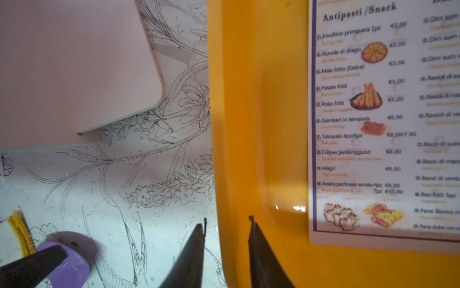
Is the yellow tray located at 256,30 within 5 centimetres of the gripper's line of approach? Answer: No
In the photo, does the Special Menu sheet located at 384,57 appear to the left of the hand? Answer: No
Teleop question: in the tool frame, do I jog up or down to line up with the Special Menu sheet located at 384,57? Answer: The gripper should go up.
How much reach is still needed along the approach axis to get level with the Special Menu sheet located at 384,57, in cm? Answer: Roughly 7.3 centimetres ahead of the tips.
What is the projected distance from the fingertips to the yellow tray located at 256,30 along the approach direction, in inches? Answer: 4.0 inches in the pointing direction.
